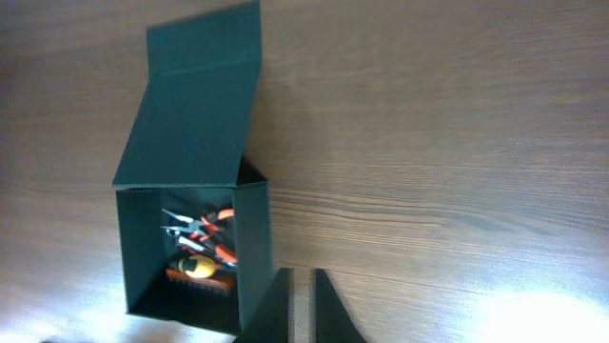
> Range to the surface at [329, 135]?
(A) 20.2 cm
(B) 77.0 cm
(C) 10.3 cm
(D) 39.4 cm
D
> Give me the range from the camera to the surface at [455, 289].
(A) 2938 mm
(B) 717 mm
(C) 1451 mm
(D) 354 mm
D
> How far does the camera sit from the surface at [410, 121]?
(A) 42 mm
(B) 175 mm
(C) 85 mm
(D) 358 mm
D
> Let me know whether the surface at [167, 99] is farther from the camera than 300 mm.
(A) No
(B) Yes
B
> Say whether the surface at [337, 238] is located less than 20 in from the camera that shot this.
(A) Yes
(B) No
A
